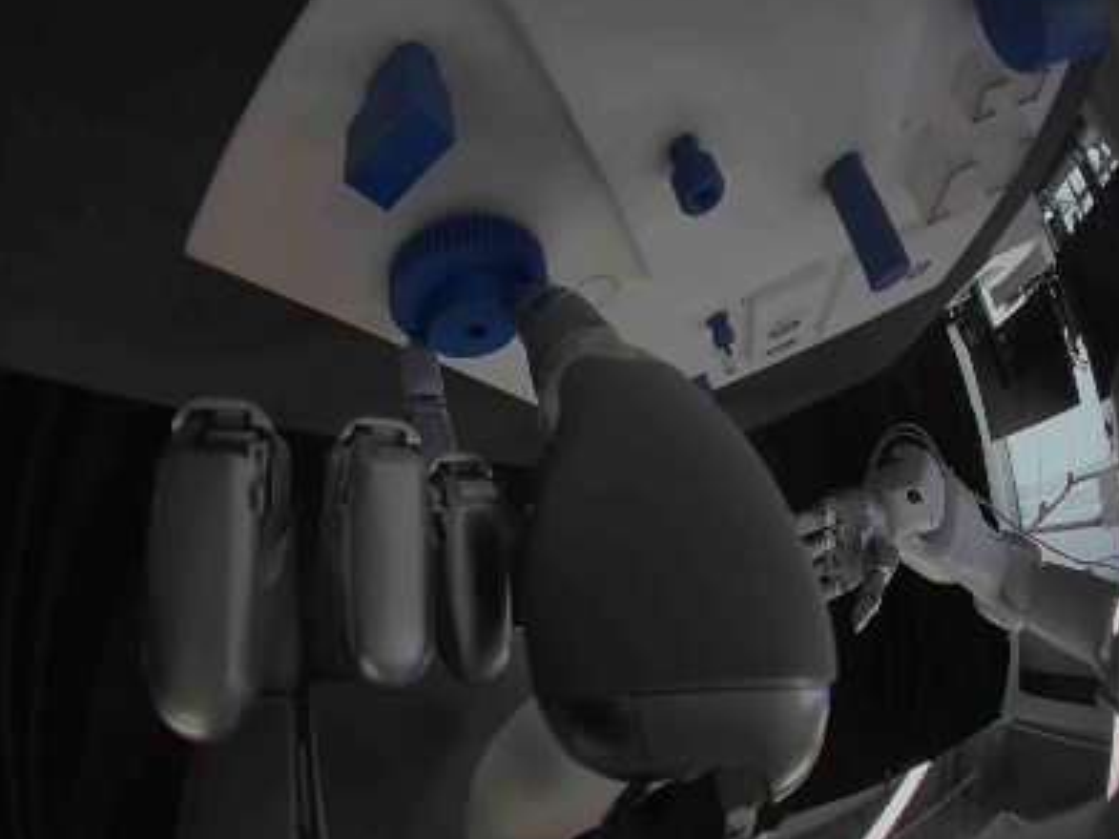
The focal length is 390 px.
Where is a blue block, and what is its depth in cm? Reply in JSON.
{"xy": [399, 121], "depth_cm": 6.2}
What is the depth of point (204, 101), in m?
0.07
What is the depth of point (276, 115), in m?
0.07
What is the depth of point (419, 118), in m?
0.06
